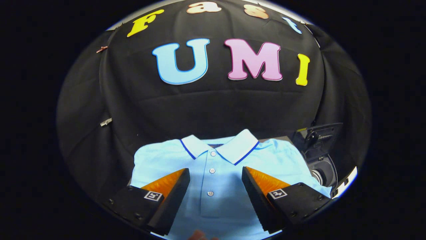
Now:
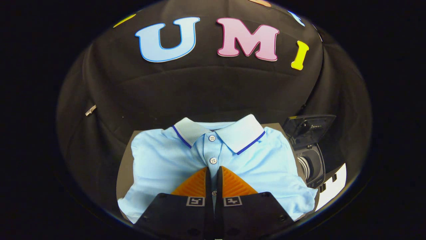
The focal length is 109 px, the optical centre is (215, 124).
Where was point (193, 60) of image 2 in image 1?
[206, 84]
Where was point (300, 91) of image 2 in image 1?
[307, 107]
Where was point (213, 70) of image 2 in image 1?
[225, 93]
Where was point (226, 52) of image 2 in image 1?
[236, 75]
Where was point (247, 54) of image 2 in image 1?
[255, 76]
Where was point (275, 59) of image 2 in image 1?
[280, 78]
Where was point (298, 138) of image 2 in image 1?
[308, 150]
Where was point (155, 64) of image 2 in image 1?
[172, 86]
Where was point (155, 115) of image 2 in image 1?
[169, 136]
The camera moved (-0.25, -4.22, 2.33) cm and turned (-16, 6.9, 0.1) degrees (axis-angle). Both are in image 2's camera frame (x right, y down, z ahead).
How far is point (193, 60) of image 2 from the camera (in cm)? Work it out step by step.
Same point in image 1: (206, 84)
Lens distortion: too large to triangulate
Estimated depth ≈ 50.3 cm
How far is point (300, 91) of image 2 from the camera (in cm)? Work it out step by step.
Same point in image 1: (307, 107)
Lens distortion: too large to triangulate
Estimated depth ≈ 71.3 cm
